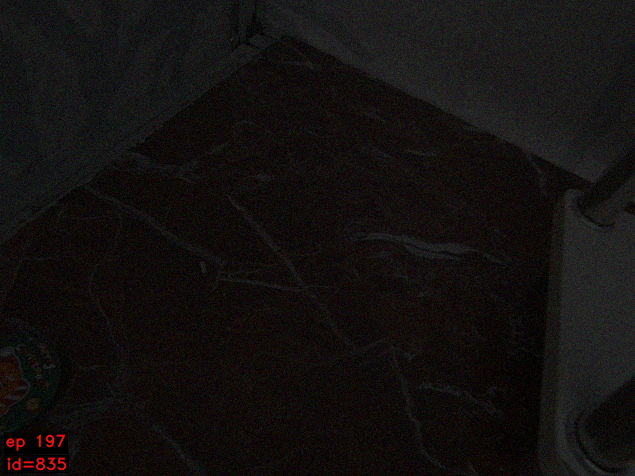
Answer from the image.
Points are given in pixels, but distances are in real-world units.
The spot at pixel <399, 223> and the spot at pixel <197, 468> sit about 21 cm from each other.
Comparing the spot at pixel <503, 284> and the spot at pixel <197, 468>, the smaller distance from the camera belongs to the spot at pixel <197, 468>.
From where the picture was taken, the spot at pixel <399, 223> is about 35 cm away.
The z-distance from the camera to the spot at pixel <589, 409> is 18 cm.
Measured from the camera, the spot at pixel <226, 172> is 35 cm away.
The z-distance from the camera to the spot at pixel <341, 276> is 31 cm.
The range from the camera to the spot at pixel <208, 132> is 38 cm.
